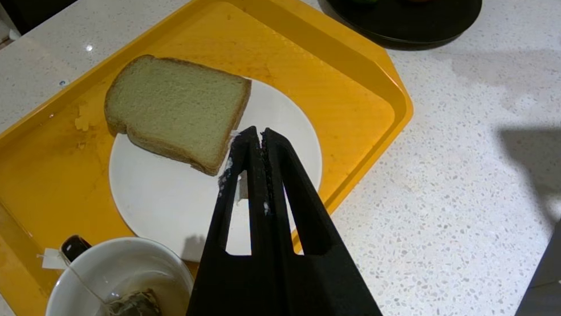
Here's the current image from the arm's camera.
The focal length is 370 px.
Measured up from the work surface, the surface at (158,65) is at 42 millimeters.
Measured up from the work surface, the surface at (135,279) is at 49 millimeters.
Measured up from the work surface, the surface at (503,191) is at 0 millimeters.
